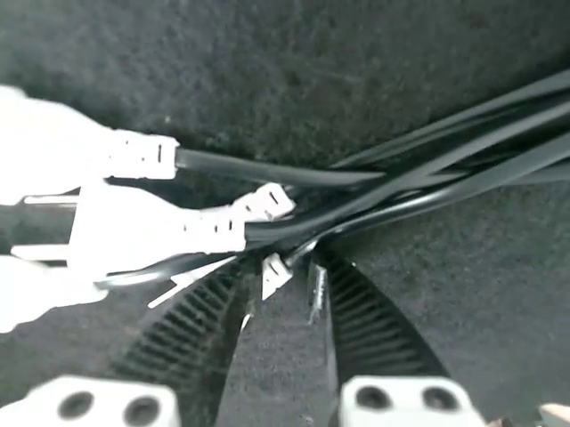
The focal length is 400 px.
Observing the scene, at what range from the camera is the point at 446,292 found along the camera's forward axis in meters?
0.13

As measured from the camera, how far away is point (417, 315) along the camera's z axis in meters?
0.14

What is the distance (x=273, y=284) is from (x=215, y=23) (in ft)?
0.24

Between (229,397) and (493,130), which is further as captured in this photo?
(229,397)

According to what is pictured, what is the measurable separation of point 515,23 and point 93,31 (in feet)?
0.28

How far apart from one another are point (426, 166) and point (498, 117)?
19mm

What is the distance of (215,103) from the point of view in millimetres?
92

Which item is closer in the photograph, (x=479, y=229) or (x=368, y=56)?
(x=368, y=56)

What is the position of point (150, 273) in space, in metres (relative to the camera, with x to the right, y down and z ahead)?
(-0.035, 0.018, 0.111)

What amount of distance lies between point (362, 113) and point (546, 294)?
0.10 meters

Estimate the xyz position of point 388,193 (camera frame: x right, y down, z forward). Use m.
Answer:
(0.028, -0.004, 0.104)

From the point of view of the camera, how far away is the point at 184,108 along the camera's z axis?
9.3 centimetres

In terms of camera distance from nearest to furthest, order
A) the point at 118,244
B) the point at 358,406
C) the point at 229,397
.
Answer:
the point at 358,406, the point at 118,244, the point at 229,397

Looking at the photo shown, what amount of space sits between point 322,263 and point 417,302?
4.3 cm

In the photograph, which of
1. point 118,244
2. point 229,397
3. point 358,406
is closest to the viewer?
point 358,406

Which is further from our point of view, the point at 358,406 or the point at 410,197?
the point at 410,197

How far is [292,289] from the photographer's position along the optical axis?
4.96 inches

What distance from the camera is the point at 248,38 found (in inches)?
3.31

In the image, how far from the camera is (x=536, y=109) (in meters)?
0.09

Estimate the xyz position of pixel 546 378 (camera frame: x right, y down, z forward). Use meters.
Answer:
(0.110, 0.071, 0.167)

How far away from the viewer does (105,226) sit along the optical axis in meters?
0.10

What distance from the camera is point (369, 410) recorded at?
0.245ft

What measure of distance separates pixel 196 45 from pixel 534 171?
0.09 metres
